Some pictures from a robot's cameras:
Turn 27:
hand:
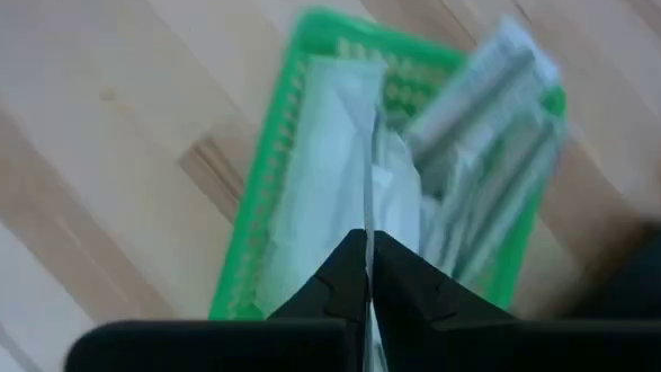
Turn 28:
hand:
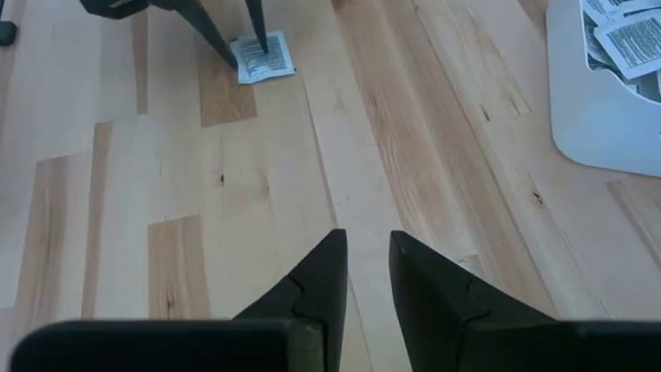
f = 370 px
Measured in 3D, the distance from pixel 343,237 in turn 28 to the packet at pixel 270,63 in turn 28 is 0.259 m.
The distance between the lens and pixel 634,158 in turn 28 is 0.245 m.
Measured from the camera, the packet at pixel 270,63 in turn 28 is 0.322 m away.
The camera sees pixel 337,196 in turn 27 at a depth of 0.148 m.
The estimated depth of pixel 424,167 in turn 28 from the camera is 0.275 m.
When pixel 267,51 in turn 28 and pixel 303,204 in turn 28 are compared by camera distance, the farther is pixel 267,51 in turn 28.
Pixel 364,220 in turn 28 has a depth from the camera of 0.259 m.
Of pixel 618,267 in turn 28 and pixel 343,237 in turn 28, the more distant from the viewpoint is pixel 618,267 in turn 28.
